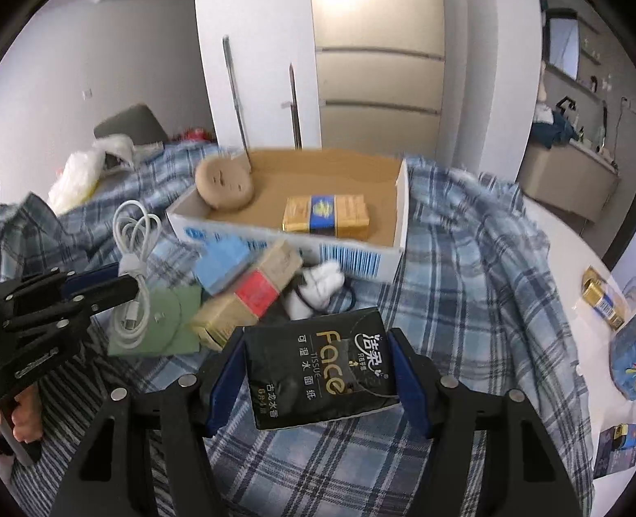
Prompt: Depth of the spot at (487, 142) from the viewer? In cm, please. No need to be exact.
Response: 89 centimeters

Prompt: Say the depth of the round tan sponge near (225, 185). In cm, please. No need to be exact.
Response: 28 centimeters

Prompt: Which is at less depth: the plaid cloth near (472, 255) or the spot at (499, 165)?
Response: the plaid cloth near (472, 255)

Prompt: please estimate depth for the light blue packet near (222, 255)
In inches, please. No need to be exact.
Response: 7 inches

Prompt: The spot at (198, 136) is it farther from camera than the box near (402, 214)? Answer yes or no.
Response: yes

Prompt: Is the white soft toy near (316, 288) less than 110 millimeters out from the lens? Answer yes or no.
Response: no

